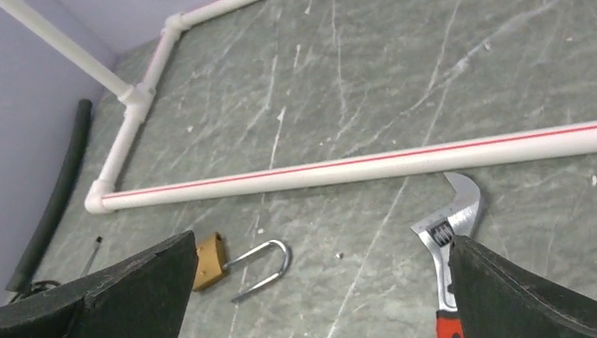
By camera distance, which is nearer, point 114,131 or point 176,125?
point 176,125

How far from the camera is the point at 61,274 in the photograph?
0.67 m

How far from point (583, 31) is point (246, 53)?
1.539 ft

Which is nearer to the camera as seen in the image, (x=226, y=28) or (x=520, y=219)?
(x=520, y=219)

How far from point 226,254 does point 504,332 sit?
0.43 m

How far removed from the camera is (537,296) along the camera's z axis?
0.276ft

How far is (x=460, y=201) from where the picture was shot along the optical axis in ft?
1.17

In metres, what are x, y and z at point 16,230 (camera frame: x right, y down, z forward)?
(-0.491, 0.108, 0.788)

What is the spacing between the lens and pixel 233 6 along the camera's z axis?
781mm

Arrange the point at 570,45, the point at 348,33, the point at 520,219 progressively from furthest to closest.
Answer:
1. the point at 348,33
2. the point at 570,45
3. the point at 520,219

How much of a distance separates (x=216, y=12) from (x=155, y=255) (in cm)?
75.3

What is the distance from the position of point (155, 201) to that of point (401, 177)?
1.137 feet

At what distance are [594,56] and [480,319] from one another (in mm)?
367

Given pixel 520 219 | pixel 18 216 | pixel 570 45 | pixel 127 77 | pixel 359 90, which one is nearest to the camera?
pixel 520 219

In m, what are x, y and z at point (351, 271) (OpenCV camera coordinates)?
(0.050, 0.096, 0.398)

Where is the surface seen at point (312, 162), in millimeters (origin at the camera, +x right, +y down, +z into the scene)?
(18, -8, 498)

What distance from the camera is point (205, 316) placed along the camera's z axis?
0.47m

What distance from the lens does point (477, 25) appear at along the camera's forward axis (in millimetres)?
463

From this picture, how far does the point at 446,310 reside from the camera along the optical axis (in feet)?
1.04

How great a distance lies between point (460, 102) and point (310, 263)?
22.1 centimetres

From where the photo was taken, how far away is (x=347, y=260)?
0.41 m

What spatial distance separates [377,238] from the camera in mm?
400
